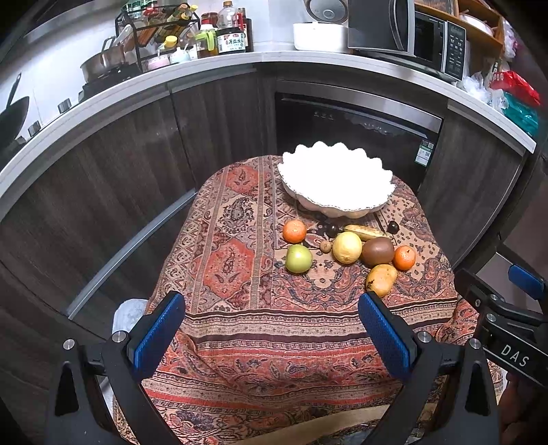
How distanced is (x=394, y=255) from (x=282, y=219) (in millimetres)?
246

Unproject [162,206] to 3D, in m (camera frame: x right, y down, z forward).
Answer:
(-0.318, -0.076, 0.553)

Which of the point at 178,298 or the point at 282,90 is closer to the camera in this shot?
the point at 178,298

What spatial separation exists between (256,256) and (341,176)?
1.085 feet

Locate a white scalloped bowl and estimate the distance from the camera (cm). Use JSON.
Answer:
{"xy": [338, 178], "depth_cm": 53.4}

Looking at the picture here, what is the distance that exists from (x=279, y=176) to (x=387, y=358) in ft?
1.763

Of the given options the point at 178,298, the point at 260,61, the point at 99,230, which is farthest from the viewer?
the point at 260,61

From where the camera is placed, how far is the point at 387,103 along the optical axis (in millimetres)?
468

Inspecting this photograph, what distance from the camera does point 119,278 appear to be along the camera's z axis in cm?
49.1

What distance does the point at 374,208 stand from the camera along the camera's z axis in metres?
0.391

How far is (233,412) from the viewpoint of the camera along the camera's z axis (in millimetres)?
193

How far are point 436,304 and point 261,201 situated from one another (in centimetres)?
44.7

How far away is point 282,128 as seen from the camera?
29.87 inches

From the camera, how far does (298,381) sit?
24.7 centimetres

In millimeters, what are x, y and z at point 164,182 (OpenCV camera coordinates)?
(-300, -141, 525)

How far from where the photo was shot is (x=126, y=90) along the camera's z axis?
0.293 m

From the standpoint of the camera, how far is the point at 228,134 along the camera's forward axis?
651 millimetres

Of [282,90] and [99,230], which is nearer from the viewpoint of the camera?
[99,230]
